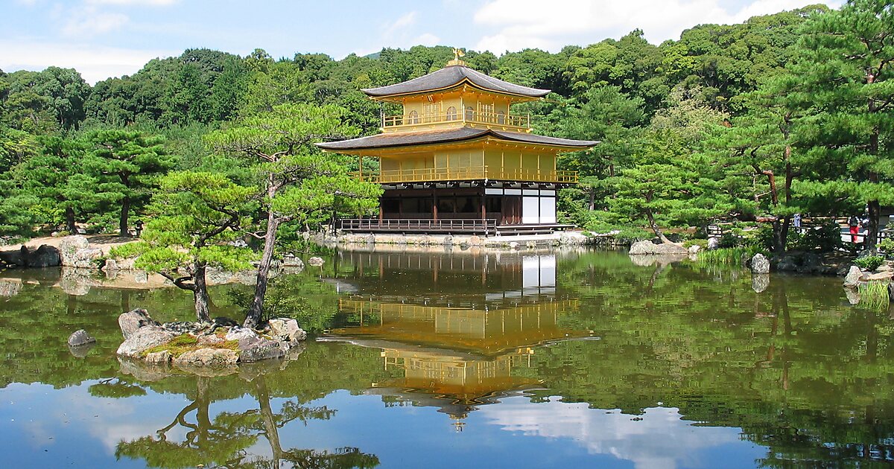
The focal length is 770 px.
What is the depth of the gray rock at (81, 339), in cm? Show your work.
Edges: (67, 344), (94, 337)
Actual size ≈ 37.9 cm
Size in the image = sqrt((94 - 67)^2 + (344 - 337)^2) = 28 px
Distance = focal length * actual size / size in the image = 770 * 37.9 / 28 = 1042.2 cm
